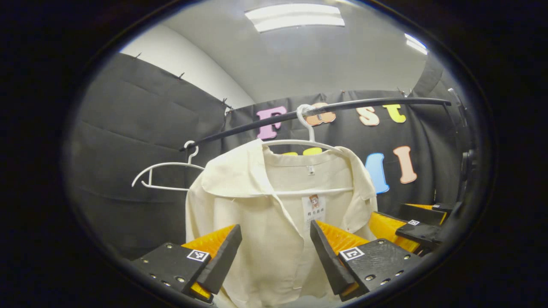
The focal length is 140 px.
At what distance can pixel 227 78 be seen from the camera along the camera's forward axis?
200.6cm

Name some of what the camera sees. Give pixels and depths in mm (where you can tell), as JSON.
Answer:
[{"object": "cream collared shirt", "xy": [261, 214], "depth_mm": 184}, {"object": "white hanger", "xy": [309, 142]}, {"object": "black rail", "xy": [343, 105], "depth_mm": 252}]

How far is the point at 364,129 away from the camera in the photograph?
0.804 meters

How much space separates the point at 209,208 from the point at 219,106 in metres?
1.438

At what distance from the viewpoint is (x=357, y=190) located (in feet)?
0.782

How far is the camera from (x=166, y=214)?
0.586 metres

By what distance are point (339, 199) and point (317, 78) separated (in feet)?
9.068

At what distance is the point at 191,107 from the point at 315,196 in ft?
4.005

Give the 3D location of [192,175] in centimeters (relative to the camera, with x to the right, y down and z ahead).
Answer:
(-34.2, 9.2, 50.5)

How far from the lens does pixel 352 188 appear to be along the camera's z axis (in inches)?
9.91

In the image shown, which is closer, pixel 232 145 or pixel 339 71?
pixel 232 145

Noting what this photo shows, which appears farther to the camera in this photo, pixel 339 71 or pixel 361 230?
pixel 339 71

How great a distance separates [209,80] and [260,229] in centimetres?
214.2

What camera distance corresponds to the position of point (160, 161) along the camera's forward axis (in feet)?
2.160

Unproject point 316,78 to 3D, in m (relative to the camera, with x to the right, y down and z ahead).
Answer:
(0.838, -1.740, 2.176)

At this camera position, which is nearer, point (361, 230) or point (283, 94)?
point (361, 230)

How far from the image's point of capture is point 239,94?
2330 millimetres

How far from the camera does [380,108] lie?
29.63 inches
